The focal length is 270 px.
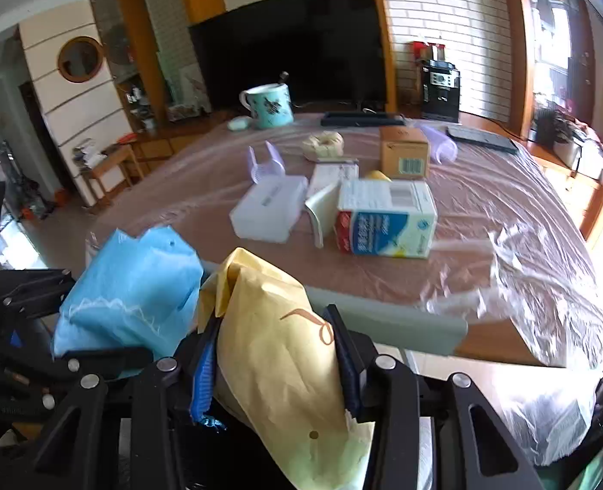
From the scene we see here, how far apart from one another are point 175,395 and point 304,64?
164.5 centimetres

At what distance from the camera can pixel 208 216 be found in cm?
29.4

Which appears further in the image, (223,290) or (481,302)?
(481,302)

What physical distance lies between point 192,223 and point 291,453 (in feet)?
0.885

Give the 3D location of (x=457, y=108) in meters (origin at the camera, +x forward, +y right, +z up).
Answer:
(1.091, 0.847, 0.718)

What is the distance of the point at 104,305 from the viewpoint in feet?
0.367

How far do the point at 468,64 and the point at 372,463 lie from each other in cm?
195.9

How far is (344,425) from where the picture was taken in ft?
0.237

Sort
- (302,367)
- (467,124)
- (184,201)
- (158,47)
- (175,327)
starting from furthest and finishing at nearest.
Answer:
(158,47)
(467,124)
(184,201)
(175,327)
(302,367)

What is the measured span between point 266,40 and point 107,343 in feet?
5.536

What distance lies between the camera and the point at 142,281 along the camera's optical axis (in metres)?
0.127

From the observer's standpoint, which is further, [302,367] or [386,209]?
[386,209]

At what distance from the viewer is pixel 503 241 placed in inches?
8.00

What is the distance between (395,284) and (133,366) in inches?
7.39

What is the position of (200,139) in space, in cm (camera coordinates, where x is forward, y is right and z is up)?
(53.7, -22.4, 24.2)

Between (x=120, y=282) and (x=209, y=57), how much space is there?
73.41 inches

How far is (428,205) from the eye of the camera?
0.185m

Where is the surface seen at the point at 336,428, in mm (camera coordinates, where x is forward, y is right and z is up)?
(72, 13, -60)

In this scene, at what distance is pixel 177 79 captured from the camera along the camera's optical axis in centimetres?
193.8

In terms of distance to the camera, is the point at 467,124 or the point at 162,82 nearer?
the point at 467,124

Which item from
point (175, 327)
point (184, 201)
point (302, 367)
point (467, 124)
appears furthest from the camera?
point (467, 124)

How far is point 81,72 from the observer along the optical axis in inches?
61.93

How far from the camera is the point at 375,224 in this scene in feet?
0.640
